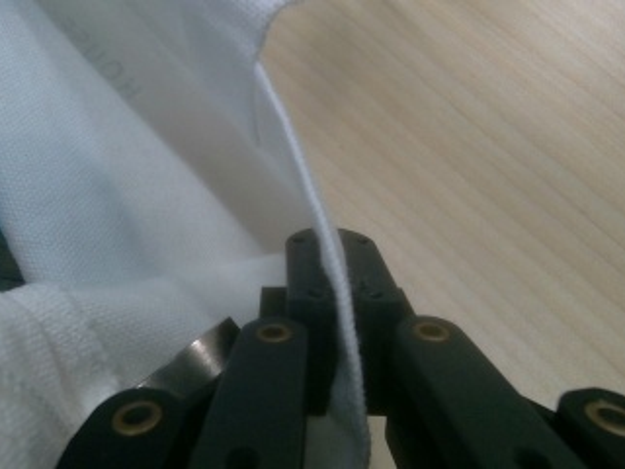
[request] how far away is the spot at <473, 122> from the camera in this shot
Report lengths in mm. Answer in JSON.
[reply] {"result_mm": 195}
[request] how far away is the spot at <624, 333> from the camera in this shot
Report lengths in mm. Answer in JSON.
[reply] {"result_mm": 173}
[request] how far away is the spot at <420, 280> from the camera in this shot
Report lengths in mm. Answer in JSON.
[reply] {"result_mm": 176}
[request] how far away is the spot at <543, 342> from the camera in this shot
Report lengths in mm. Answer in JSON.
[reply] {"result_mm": 171}
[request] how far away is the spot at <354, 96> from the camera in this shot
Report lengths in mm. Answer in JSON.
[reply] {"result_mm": 197}
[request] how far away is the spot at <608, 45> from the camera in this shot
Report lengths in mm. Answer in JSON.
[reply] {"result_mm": 208}
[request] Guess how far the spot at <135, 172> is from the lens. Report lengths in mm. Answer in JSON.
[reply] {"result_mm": 161}
